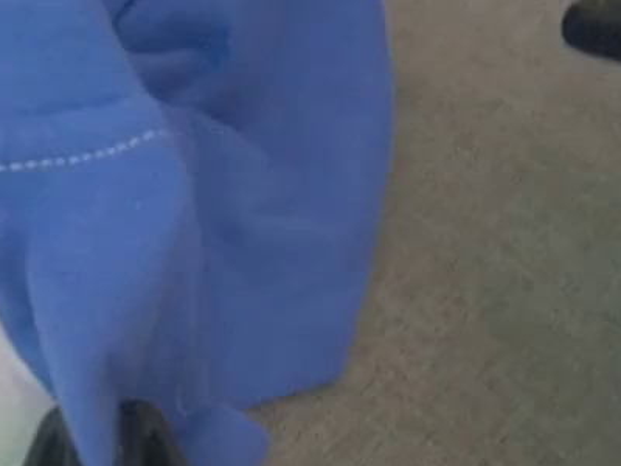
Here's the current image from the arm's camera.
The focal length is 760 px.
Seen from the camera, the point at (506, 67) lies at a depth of 0.283 m.
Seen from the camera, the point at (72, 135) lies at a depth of 0.143 m.
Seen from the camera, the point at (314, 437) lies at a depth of 0.163 m.
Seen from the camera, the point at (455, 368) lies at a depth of 0.185 m.
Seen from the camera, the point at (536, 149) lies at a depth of 0.252 m.
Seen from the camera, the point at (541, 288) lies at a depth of 0.212 m.
